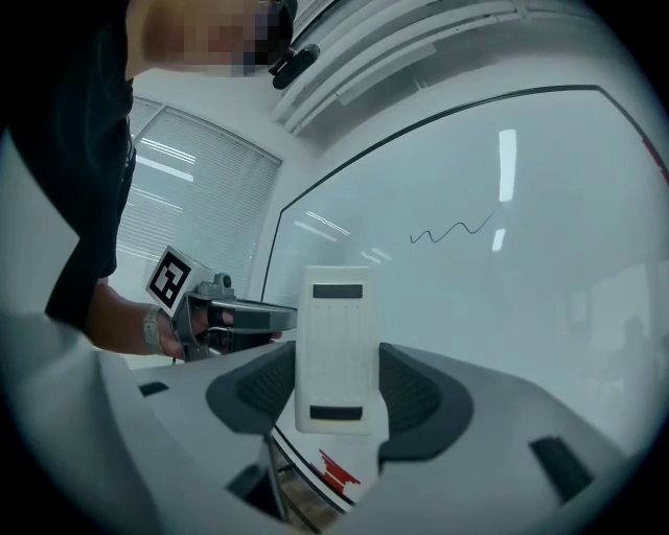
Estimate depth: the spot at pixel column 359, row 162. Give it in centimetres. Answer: 41.4 centimetres.
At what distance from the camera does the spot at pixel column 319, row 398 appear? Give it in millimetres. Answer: 79 millimetres.
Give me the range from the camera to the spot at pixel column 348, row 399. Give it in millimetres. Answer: 79 millimetres.
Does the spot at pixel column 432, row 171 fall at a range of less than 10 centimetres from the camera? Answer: No.
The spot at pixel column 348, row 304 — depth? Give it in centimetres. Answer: 9.4 centimetres.
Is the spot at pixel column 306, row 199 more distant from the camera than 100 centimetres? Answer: No.
